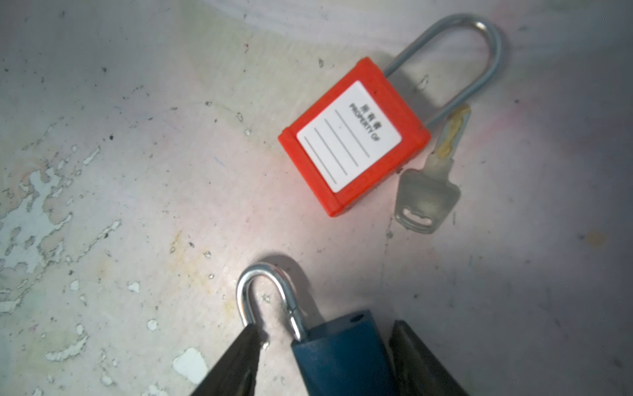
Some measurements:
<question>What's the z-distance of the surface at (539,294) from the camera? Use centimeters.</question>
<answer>8.6 centimeters</answer>
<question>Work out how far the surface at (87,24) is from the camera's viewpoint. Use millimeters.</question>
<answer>144 millimeters</answer>
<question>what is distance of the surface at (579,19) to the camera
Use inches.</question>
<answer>3.4 inches</answer>
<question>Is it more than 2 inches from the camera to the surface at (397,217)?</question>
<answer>yes</answer>
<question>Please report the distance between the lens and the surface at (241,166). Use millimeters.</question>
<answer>116 millimeters</answer>
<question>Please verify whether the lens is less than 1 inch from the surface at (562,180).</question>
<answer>no</answer>
